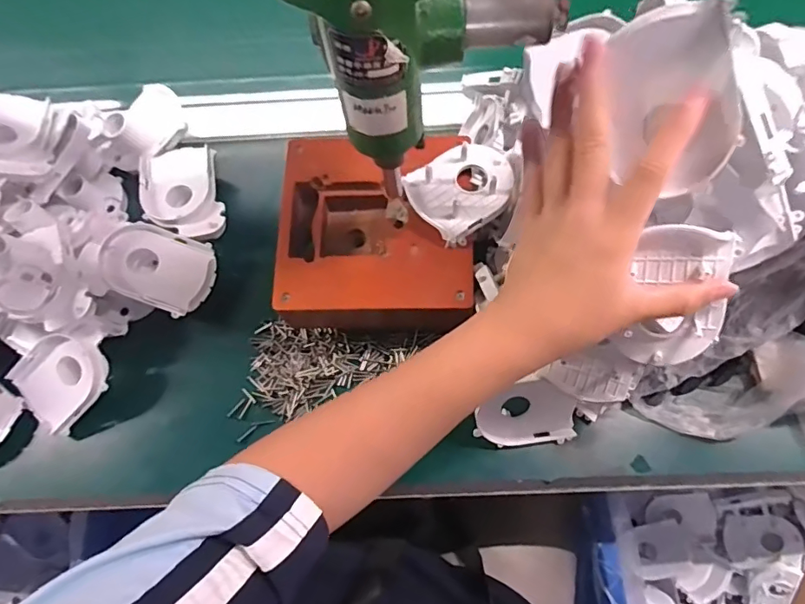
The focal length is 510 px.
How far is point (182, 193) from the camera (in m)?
0.451
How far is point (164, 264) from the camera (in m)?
0.425
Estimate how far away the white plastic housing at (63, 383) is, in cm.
42.4
